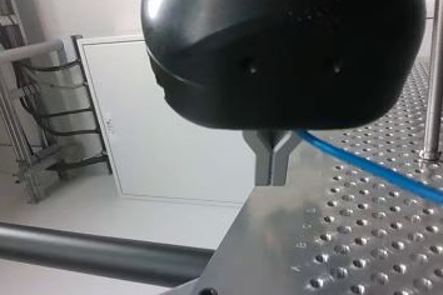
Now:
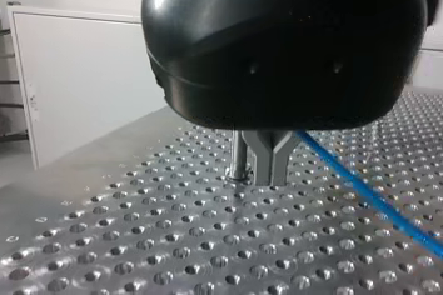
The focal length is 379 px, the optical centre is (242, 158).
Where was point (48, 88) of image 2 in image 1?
[121, 110]
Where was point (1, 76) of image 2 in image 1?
[72, 106]
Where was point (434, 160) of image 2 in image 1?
out of view
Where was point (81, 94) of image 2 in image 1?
[153, 111]
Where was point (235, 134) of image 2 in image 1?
[432, 118]
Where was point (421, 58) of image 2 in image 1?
out of view
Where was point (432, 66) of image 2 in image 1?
out of view
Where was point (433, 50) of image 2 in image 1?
out of view
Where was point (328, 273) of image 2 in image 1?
out of view
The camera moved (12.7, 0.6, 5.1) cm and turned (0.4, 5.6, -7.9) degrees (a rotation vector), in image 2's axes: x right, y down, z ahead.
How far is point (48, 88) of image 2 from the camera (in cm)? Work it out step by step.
Match in image 1: (121, 110)
Lens distortion: small
Corrected for the turn = (121, 110) rotated by (-0.4, -5.6, 7.9) degrees = (87, 92)
Disparity in x = 87 - 48 = 39 px
Pixels from centre = 87 - 242 = -155 px
Depth = (focal length · move right - pixels from centre · move ahead) / disparity = (379 · 12.7 - (-155) · 5.1) / 39 = (4813.3 - (-790.5)) / 39 = 5603.8 / 39 = 143.7 cm
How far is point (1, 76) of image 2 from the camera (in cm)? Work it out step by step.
Match in image 1: (72, 106)
Lens distortion: small
Corrected for the turn = (72, 106) rotated by (-0.4, -5.6, 7.9) degrees = (35, 80)
Disparity in x = 35 - 1 = 34 px
Pixels from centre = 35 - 242 = -207 px
Depth = (focal length · move right - pixels from centre · move ahead) / disparity = (379 · 12.7 - (-207) · 5.1) / 34 = (4813.3 - (-1055.7)) / 34 = 5869 / 34 = 172.6 cm
